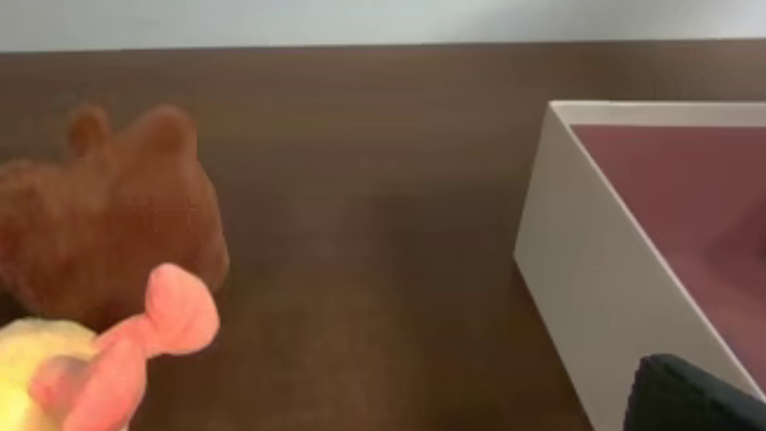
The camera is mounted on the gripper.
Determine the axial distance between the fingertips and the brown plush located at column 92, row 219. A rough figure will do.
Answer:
Approx. 20 centimetres.
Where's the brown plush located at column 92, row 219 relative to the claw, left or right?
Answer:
Hmm, left.
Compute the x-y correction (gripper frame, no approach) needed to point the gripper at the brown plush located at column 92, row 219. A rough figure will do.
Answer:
Move the gripper 8 centimetres to the left and 10 centimetres down.
